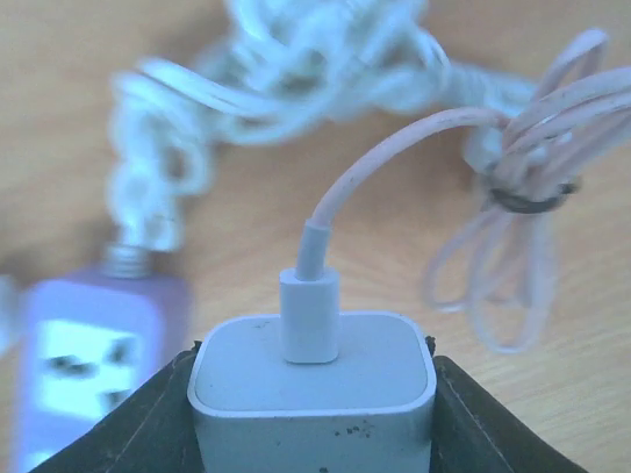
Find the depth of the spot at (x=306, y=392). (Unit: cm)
The depth is 7.8 cm.
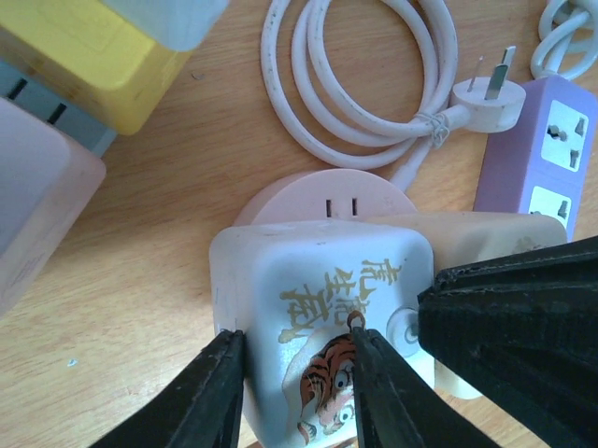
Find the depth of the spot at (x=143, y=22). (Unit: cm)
The depth is 7.0 cm.
